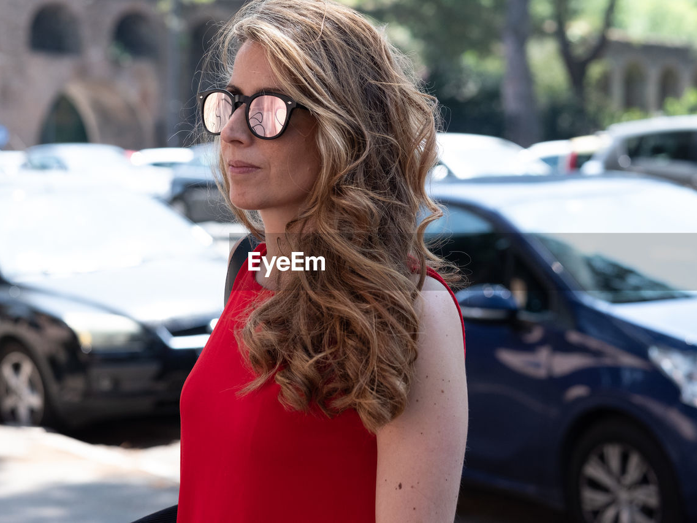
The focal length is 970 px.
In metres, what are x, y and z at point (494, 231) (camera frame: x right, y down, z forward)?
(0.71, -0.15, 4.76)

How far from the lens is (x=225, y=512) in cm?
161

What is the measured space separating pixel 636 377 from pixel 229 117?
268cm

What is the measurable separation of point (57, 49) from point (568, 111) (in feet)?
67.1

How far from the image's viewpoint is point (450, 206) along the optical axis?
16.5 ft

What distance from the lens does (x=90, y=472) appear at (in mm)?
5010

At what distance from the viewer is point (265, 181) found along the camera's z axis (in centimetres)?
168

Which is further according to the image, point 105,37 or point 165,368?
point 105,37

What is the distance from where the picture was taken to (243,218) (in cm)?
209

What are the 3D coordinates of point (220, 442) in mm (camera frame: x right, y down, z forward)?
(-213, 303, 1625)

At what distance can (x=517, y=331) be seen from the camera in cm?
443

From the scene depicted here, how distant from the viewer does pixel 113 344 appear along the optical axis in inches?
224

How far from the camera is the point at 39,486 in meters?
4.81

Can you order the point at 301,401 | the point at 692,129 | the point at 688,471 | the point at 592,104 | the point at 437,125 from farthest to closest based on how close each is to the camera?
the point at 592,104 > the point at 692,129 > the point at 688,471 > the point at 437,125 > the point at 301,401

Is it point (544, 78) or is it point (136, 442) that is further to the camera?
point (544, 78)

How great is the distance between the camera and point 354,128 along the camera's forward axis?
158cm

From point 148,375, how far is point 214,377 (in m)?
4.13

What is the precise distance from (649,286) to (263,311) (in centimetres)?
322

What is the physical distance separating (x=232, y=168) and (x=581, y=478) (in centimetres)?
294

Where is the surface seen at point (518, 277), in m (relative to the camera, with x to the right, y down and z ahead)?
(0.80, 0.08, 4.59)

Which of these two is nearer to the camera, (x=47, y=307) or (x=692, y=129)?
(x=47, y=307)

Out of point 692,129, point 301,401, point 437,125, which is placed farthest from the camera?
point 692,129

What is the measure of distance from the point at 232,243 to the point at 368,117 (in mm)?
932
